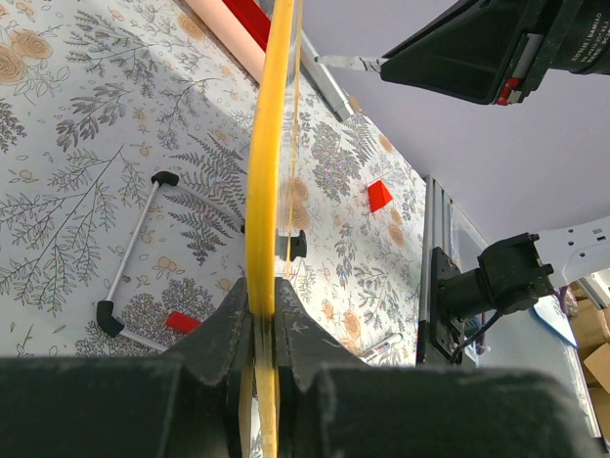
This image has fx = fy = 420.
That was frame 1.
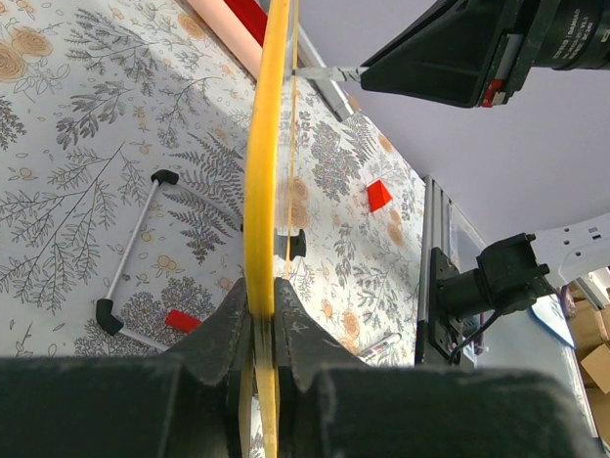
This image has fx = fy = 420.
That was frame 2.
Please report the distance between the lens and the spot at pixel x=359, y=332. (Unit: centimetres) 48
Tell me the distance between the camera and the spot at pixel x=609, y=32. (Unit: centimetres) 28
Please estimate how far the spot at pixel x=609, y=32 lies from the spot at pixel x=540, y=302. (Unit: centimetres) 87
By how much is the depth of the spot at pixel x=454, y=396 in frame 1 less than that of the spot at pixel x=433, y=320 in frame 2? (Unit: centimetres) 57
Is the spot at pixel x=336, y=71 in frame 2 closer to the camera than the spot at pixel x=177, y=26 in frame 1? yes
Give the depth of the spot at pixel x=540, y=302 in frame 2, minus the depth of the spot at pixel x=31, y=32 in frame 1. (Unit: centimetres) 68
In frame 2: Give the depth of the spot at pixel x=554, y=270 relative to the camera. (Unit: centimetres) 54
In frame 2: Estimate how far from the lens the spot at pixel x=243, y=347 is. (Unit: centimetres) 9
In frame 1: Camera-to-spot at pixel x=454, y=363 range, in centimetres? 59
